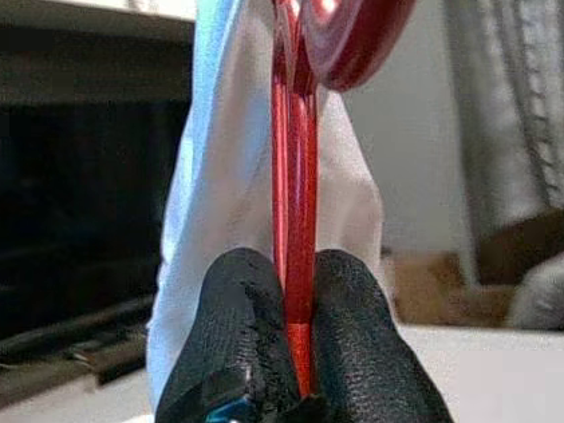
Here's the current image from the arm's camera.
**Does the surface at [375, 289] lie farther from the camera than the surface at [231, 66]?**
No.

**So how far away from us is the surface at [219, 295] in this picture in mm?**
76 millimetres.

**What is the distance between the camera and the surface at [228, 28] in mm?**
110 millimetres.

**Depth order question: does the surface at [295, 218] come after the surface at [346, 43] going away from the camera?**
Yes.

